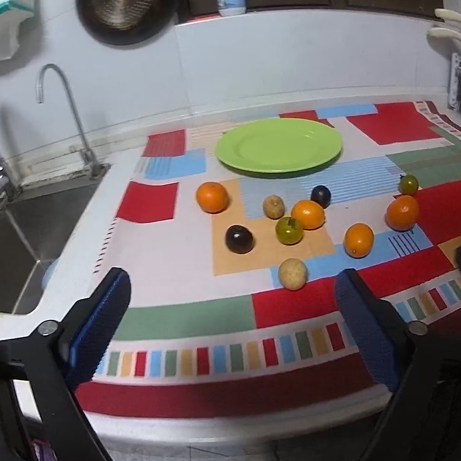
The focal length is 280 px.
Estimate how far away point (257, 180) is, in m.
0.403
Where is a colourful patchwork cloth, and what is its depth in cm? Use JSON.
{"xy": [211, 338], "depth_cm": 20.7}
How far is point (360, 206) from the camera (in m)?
0.318
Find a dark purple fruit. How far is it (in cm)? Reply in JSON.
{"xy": [239, 240], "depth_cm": 27.7}
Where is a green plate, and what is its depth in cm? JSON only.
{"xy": [269, 146], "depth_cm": 48.3}
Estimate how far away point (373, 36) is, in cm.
50.9
